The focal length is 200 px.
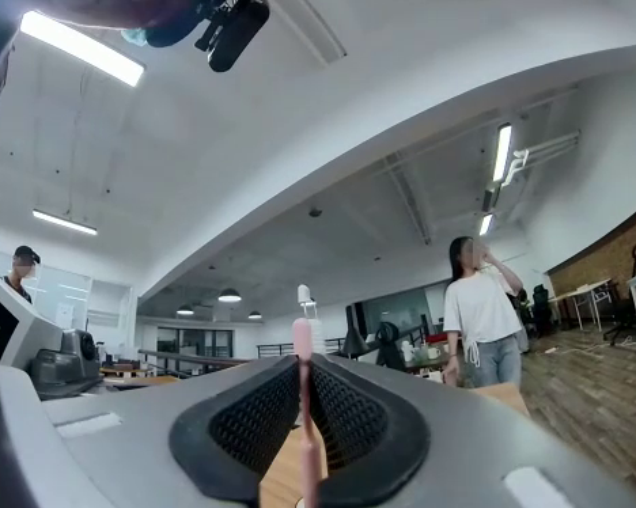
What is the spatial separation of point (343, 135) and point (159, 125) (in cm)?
246.4

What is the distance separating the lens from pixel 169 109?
5.966 ft

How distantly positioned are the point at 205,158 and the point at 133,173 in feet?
4.342

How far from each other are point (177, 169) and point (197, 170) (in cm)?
33.3

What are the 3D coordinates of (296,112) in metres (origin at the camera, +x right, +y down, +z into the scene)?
(-0.183, -1.330, 1.693)

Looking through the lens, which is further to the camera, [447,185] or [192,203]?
[447,185]

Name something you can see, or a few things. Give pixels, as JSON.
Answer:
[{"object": "toothbrush", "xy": [303, 423]}]

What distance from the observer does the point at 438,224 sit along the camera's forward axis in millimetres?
4877

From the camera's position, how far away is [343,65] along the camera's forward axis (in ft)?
4.832

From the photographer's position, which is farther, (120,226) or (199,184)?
(120,226)

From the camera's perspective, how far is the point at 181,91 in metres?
1.679

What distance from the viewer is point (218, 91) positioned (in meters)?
1.805

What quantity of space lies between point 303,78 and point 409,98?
1.381 m

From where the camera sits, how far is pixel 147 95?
5.161 feet

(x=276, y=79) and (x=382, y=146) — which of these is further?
(x=276, y=79)

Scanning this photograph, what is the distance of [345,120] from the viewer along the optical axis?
4.254ft

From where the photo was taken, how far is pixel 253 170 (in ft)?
6.049

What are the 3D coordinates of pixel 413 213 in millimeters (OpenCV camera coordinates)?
(2092, -866, 4256)
